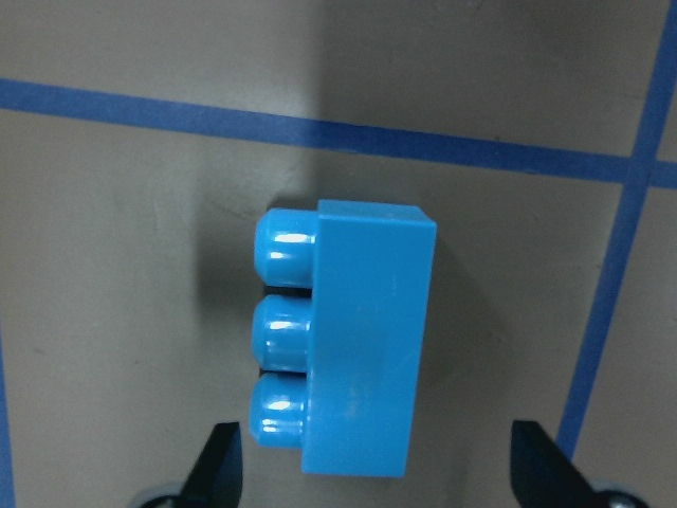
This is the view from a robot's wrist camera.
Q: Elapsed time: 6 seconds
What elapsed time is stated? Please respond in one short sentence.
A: The stated elapsed time is 6 seconds.
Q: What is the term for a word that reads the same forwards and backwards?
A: A palindrome
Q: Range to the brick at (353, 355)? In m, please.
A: 0.155
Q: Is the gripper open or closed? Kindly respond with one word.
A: Open
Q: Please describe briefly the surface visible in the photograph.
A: Grey surface with blue lines
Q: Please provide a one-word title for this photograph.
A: Brick
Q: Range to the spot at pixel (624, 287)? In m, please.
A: 0.192
